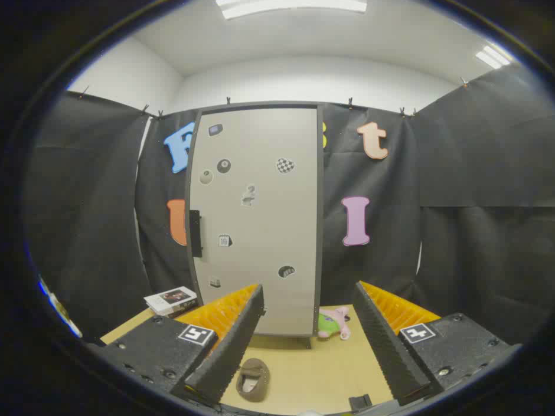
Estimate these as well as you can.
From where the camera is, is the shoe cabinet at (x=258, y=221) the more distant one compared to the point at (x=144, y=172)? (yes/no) no
